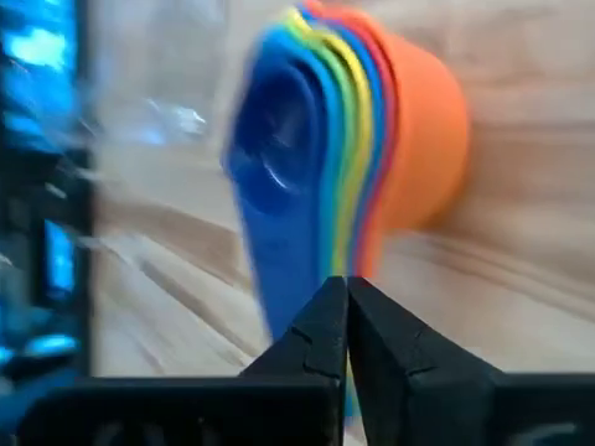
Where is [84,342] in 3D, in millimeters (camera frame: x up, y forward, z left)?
(-206, 697, 365)

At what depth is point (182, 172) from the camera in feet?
1.232

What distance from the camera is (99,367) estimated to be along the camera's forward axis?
2.183ft

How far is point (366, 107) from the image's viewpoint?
0.117 meters

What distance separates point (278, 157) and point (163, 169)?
0.297 m

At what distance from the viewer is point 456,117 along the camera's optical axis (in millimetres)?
149

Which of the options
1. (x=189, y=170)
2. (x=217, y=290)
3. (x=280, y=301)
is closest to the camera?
(x=280, y=301)

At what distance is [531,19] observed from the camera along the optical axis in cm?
13.8

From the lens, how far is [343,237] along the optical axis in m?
0.124

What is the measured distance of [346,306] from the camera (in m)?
0.085

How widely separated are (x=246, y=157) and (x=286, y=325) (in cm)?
6.5

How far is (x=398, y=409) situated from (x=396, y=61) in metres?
0.099

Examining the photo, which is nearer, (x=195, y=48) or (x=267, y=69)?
(x=267, y=69)

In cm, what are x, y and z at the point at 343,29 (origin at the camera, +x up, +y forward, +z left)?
(6.2, 12.7, -1.5)

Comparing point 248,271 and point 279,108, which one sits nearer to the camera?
point 279,108

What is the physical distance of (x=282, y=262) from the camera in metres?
0.140

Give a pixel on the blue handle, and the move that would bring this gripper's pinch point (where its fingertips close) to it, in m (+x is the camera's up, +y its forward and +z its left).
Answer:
[277,268], offset (0.003, 0.033, 0.021)

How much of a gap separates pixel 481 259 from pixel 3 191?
2.157 feet
